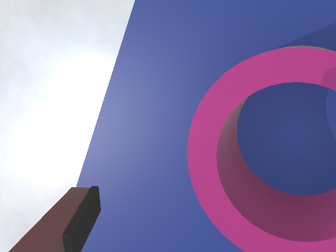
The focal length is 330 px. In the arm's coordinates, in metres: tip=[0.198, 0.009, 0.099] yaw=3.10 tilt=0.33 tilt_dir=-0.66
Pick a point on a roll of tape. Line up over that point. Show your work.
Roll of tape: pixel (310, 219)
Going straight down, the gripper lands at: (273, 126)
Gap right in the image ≈ 0.025 m
Gap up in the image ≈ -0.041 m
Image right, in the arm's axes = (cos(yaw), sin(yaw)) = (cos(3.10), sin(3.10)) = (-0.999, 0.042)
Image up, in the arm's axes = (-sin(yaw), cos(yaw)) = (-0.042, -0.999)
Move = gap right * image right + gap up * image up = 0.025 * (-0.999, 0.042) + (-0.041) * (-0.042, -0.999) = (-0.023, 0.042) m
New position = tip + move = (0.198, 0.009) + (-0.023, 0.042) = (0.175, 0.051) m
Length of the move = sqrt((-0.023)^2 + 0.042^2) = 0.048 m
Lined up before moving (within 0.02 m)? 0.048 >= 0.02, so no
